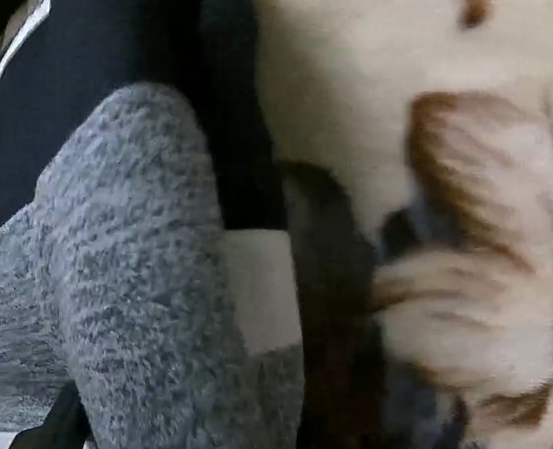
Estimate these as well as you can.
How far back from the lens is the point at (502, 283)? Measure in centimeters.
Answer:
12.4 cm
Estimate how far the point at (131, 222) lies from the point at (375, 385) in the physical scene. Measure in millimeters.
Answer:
113 mm
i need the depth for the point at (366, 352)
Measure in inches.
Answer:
5.9 in
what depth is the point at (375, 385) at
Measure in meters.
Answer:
0.148 m
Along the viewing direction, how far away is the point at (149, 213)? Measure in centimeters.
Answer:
8.1 cm
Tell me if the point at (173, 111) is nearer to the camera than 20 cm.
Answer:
Yes
